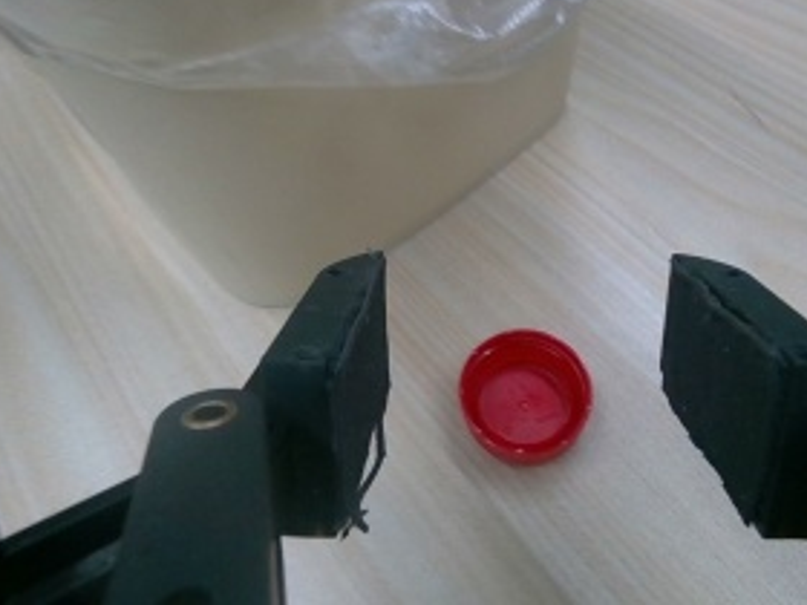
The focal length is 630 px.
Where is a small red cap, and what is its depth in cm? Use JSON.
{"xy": [525, 381], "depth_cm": 16.3}
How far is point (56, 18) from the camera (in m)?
0.096
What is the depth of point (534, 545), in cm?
14.4
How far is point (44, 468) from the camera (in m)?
0.158
